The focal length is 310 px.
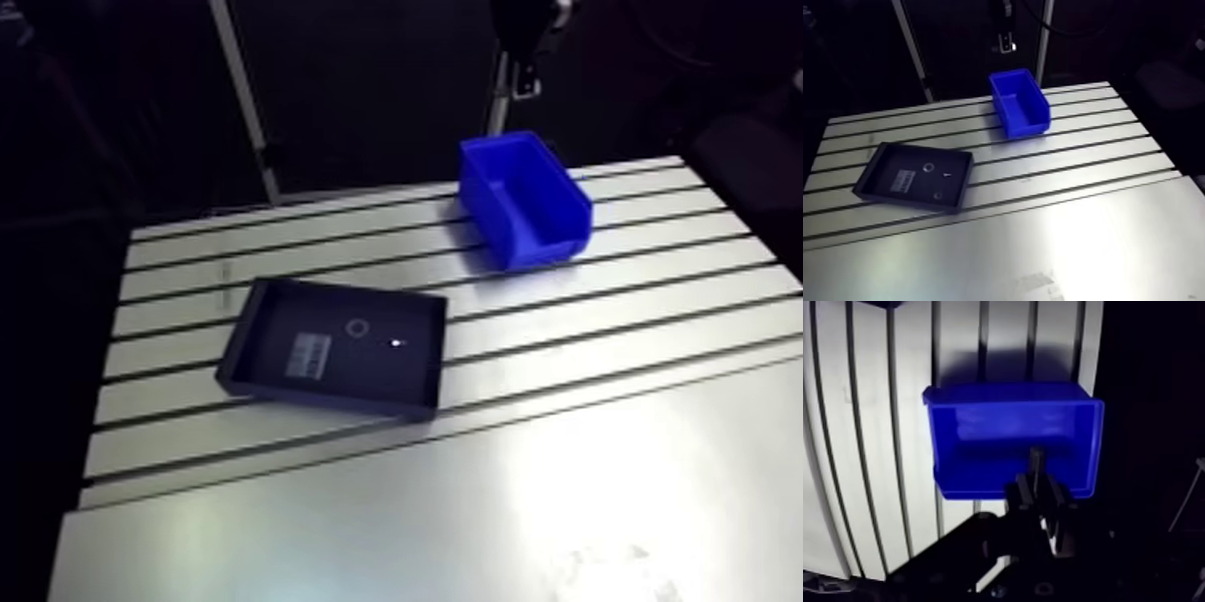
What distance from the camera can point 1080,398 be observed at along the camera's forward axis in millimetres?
264

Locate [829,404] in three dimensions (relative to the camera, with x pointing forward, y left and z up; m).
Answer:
(0.330, 0.212, 0.058)

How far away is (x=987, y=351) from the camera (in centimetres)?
31.0

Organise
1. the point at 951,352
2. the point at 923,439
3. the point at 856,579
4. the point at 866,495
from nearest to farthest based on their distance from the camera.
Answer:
the point at 951,352, the point at 923,439, the point at 866,495, the point at 856,579

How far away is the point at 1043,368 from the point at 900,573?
273 millimetres

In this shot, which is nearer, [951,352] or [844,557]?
[951,352]

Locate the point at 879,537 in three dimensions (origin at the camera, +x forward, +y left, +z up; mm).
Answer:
(439, 194, -135)

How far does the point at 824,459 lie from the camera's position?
0.37m

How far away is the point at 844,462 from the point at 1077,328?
1.090ft

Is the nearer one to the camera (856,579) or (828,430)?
(828,430)

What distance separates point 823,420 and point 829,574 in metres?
0.30

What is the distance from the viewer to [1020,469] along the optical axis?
33.6 cm

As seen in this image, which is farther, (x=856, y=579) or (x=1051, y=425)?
(x=856, y=579)

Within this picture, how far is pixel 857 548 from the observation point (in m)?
0.44

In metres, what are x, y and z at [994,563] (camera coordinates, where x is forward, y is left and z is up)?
(0.136, 0.004, -0.052)

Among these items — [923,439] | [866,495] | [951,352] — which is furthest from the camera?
[866,495]

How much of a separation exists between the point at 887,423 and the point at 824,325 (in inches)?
5.63

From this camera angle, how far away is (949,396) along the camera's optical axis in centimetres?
27.7

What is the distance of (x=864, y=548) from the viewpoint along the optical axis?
44.0 centimetres

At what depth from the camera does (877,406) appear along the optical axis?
335mm

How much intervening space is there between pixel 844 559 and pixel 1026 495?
0.44 meters

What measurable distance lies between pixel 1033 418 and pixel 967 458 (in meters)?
0.09

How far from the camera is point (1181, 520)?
1.64 meters
